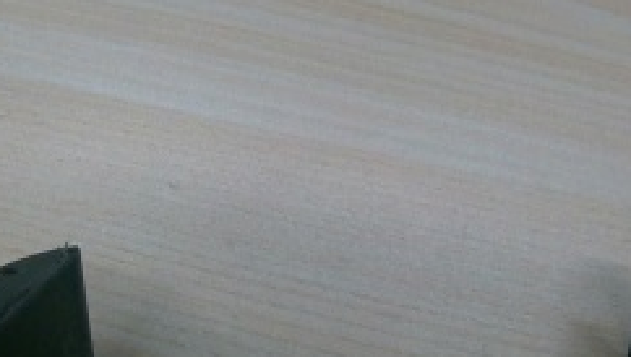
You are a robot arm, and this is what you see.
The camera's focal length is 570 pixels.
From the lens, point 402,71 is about 13.2 centimetres away.
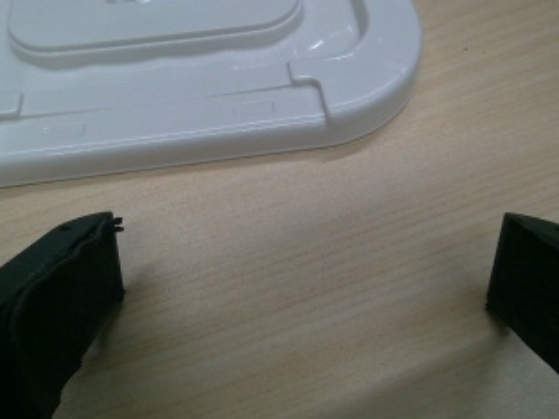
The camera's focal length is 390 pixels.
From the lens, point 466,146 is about 11.7 centimetres away.
